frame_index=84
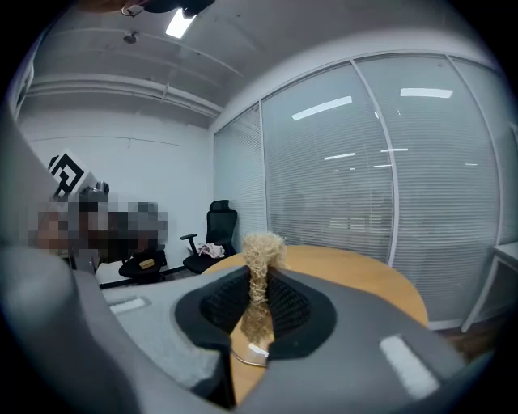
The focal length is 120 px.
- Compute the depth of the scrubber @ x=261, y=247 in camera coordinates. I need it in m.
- Estimated at 0.10 m.
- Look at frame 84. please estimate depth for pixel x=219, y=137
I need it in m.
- 1.87 m, roughly.
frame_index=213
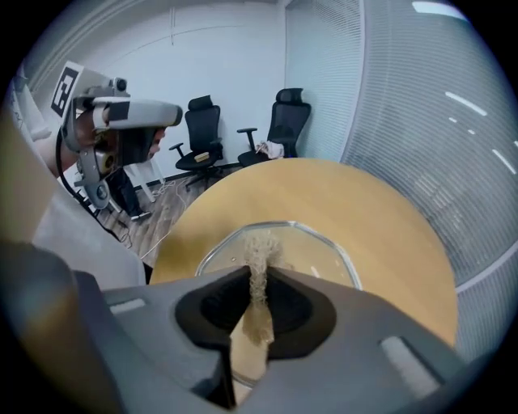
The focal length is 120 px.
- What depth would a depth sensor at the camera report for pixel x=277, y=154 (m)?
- Somewhere near 1.23 m.
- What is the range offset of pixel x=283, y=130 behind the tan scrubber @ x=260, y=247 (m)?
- It's 1.10 m farther away.
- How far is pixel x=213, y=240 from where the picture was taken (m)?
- 0.26 m.
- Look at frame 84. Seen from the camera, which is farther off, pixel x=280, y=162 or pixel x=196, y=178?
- Pixel x=196, y=178 lies farther out.
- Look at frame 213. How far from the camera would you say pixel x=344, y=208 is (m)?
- The depth is 0.33 m.
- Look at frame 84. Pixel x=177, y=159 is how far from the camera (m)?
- Around 1.73 m.
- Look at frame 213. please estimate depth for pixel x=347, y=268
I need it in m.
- Roughly 0.21 m.
